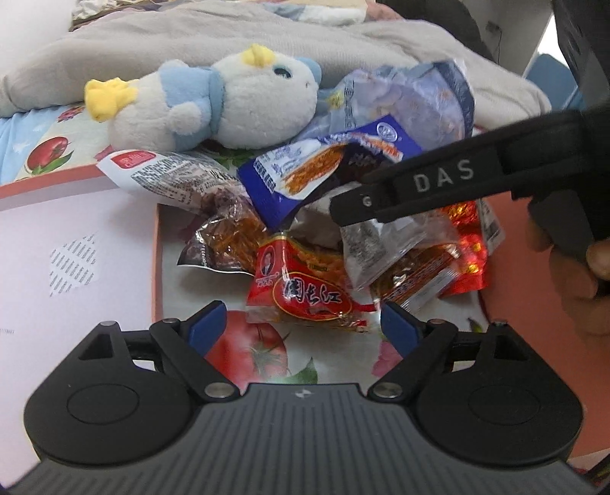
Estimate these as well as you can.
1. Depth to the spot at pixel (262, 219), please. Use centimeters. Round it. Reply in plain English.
The spot at pixel (262, 219) sits about 21 cm away.
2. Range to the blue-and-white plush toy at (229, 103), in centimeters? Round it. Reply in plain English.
Estimated at 24 cm.
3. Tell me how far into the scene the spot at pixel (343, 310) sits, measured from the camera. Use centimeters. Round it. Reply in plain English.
Around 18 cm.
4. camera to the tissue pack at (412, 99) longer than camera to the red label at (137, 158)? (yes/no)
yes
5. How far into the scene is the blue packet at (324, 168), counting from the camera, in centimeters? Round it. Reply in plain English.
The blue packet at (324, 168) sits about 21 cm away.
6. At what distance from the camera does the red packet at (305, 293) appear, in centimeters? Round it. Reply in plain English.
Somewhere near 17 cm.
